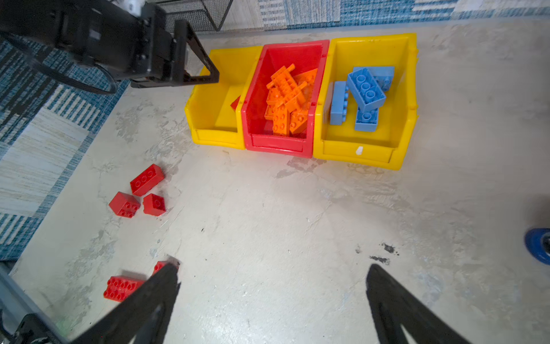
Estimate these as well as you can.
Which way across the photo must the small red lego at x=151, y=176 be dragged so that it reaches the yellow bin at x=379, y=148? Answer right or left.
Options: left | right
right
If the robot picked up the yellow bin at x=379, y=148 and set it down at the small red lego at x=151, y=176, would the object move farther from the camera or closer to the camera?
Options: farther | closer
farther
